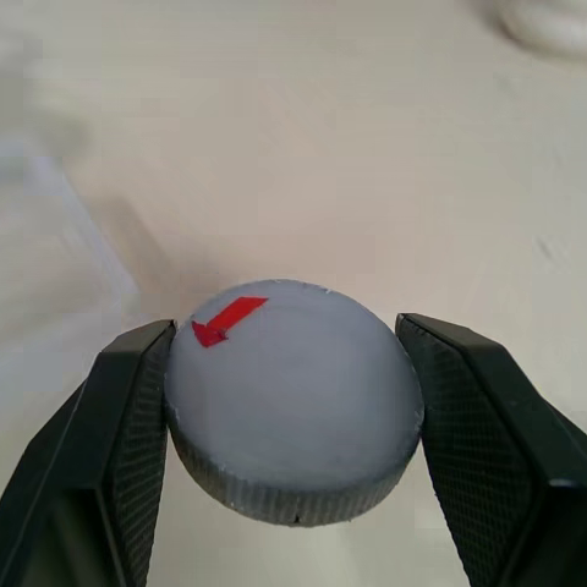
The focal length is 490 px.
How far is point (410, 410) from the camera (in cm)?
8.3
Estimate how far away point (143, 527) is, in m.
0.070
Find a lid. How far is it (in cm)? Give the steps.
Position in the image: (292, 394)
Opposite edges: (165, 403), (423, 403)
Span in pixels = 423 - 165 = 258 px
Physical span ≈ 4.6 cm
Depth = focal length × physical span / span in pixels = 490 × 4.6 / 258 = 8.7 cm
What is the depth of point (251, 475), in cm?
7.3
